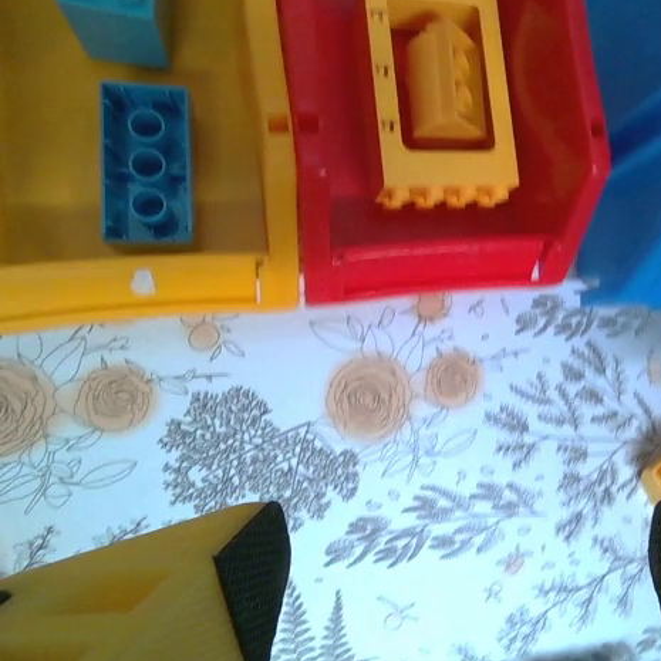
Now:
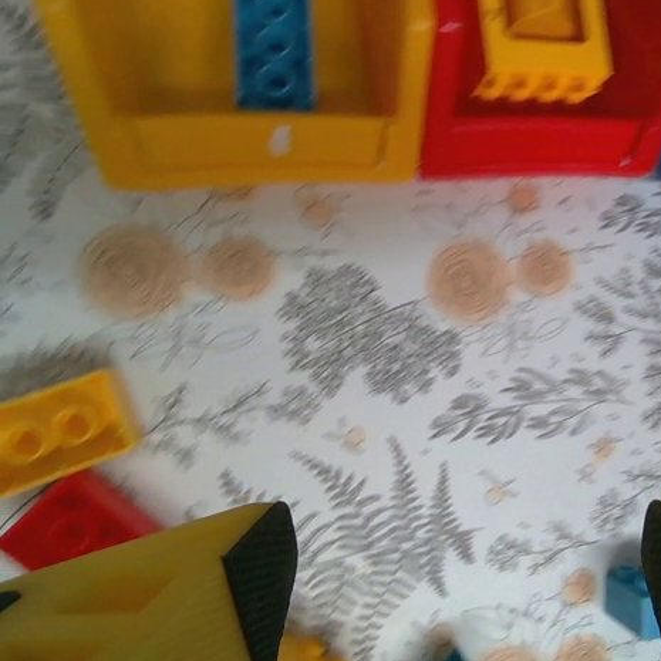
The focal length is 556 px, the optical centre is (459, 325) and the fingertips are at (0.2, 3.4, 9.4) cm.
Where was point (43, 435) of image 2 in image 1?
out of view
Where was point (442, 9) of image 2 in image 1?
[303, 157]
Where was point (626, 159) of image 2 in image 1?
[534, 272]
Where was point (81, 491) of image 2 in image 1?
out of view
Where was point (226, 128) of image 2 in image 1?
[81, 275]
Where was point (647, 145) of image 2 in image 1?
[554, 260]
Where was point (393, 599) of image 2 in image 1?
out of view
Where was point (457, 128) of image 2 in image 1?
[340, 259]
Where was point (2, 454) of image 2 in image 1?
out of view
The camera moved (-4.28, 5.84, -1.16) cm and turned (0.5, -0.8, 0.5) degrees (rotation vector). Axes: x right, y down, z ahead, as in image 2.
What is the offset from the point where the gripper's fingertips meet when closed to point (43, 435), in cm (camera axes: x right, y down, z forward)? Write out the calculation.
Same point in image 1: out of view, so can't triangulate
Estimated depth ~ 19.7 cm
Right of the camera ~ -15.0 cm
Down from the camera ~ 4.0 cm
From the fingertips = (right, down, depth) - fingertips = (-15.0, 4.0, 19.7) - (0.2, 3.4, 9.4) = (-15.2, 0.6, 10.3) cm
Would closing now pinch that exact spot? no
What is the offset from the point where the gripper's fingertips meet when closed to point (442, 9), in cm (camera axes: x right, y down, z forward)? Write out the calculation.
Same point in image 1: (303, 157)
Lens distortion: small
With the camera's turn undone = (303, 157) rotated by (-0.5, 0.8, -0.5) degrees = (310, 164)
Disparity in y = 164 - 9 = 155 px
Pixels from centre = 164 - 325 = -161 px
Depth = (focal length * move down - pixels from centre * move ahead) / disparity = (556 * 5.84 - (-161) * (-1.16)) / 155 = (3247.04 - 186.76) / 155 = 3060.28 / 155 = 19.7 cm
Right of the camera = (x - centre x) * depth / focal length = (442 - 459) * 19.7 / 556 = -0.6 cm
Down from the camera = (y - centre y) * depth / focal length = (9 - 325) * 19.7 / 556 = -11.2 cm
From the fingertips = (right, down, depth) - fingertips = (-0.6, -11.2, 19.7) - (0.2, 3.4, 9.4) = (-0.8, -14.6, 10.3) cm
Would closing now pinch that exact spot? no
